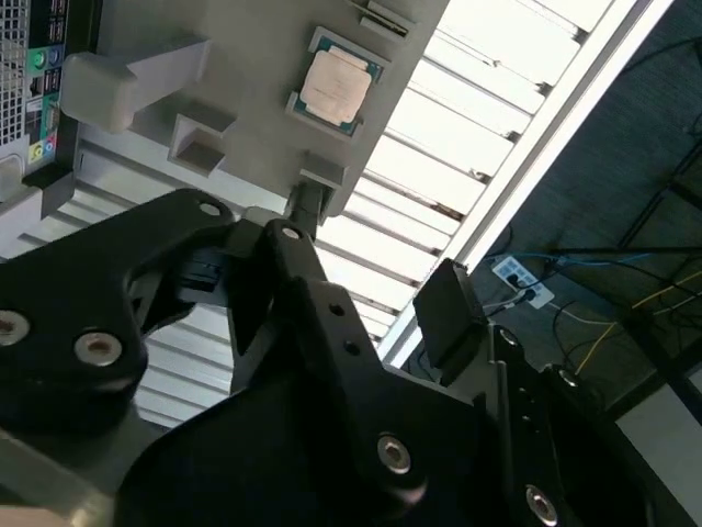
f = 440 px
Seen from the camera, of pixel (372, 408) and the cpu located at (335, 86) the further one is the cpu located at (335, 86).
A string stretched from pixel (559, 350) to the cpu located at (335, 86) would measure 152.6cm.
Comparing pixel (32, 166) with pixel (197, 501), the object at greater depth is pixel (32, 166).
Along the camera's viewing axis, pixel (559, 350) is 155.0cm out.
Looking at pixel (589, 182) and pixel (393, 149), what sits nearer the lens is pixel (393, 149).
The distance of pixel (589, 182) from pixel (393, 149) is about 108.5cm.
